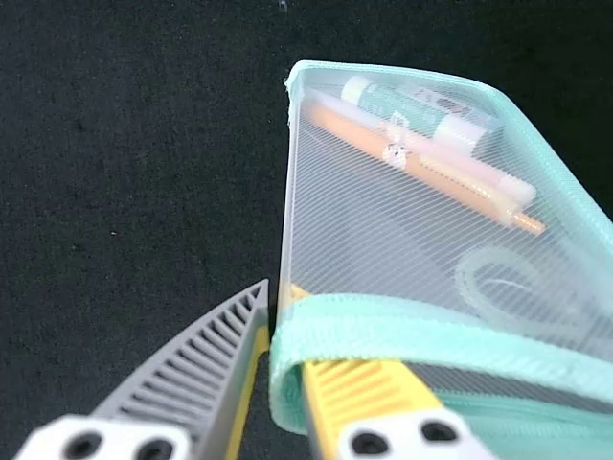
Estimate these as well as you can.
> How far away does the orange pen @ x=431, y=172 sit from the point where this was shot? No need to be exact.
Looks like 220 mm.
> Find the real distance, not the image one, between pixel x=562, y=113 and the orange pen @ x=431, y=172. No need to be exact.
About 109 mm, straight-line.
> Please report how much more distance separates the camera from pixel x=152, y=298 than from pixel x=386, y=150. No need to be exact.
Pixel x=152, y=298 sits 41 mm further back.
